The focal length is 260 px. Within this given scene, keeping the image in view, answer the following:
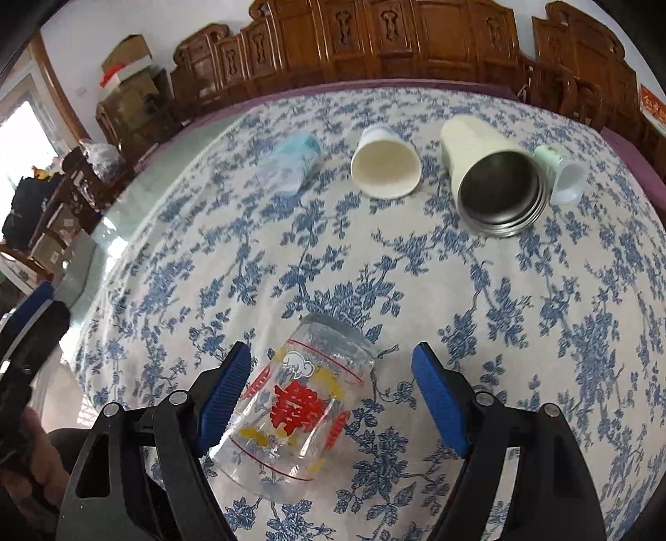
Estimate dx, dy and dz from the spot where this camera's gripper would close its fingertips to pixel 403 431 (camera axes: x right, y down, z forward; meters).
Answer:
(0.046, 0.062, 0.013)

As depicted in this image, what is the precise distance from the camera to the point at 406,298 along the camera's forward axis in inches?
7.68

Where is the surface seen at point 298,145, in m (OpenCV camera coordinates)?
(-0.040, -0.163, 0.278)

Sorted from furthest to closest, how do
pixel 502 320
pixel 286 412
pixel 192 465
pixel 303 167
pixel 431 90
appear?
1. pixel 431 90
2. pixel 303 167
3. pixel 502 320
4. pixel 286 412
5. pixel 192 465

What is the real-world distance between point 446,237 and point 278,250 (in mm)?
163

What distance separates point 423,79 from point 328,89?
44.0 cm

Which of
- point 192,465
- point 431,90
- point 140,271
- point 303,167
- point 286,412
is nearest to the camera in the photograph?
point 192,465

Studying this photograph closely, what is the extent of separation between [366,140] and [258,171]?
0.447 feet

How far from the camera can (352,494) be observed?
4.89 inches

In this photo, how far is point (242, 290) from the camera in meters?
0.23

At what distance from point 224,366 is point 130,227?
1.694ft

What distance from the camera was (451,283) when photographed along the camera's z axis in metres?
0.19

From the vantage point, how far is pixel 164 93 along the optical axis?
1.20 m

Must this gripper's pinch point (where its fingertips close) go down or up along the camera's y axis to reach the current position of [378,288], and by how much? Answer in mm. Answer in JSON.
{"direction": "up", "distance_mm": 30}

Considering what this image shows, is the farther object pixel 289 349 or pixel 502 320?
pixel 502 320

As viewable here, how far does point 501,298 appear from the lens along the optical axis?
0.569 ft

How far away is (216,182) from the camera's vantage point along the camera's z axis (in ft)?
1.25

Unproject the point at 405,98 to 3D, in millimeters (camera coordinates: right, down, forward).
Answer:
(159, -395, 434)

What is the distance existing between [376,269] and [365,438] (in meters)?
0.14

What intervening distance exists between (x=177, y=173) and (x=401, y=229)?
20.78 inches

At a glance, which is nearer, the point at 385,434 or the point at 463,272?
the point at 385,434

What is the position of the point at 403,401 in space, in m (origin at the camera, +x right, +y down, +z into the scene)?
(0.049, 0.081, 0.154)

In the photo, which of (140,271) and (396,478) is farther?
(140,271)

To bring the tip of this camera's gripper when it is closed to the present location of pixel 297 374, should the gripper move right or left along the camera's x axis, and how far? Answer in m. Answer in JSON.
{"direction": "left", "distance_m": 0.018}

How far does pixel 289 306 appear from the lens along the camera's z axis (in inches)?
8.45

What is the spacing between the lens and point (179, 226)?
33.3 cm

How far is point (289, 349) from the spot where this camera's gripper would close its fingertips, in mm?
24
